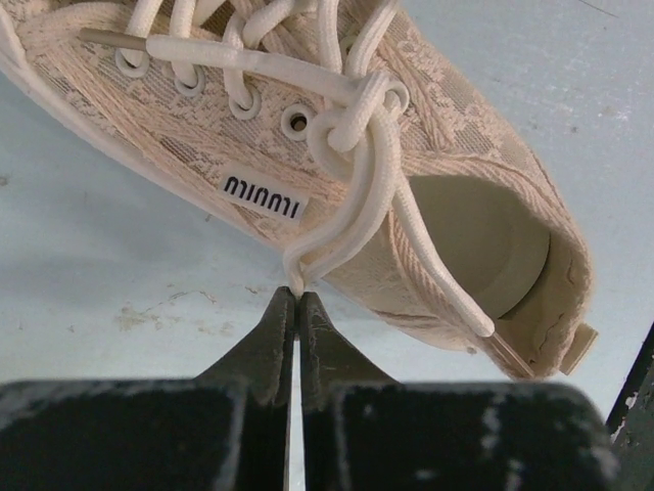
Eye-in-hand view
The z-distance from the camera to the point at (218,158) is 0.12 metres.
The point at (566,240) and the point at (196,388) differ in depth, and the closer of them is the point at (196,388).
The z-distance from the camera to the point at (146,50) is 0.11 metres.
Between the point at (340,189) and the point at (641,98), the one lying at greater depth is the point at (641,98).
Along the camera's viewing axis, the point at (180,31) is 0.11 metres out.
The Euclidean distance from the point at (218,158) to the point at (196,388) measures 0.09 metres.
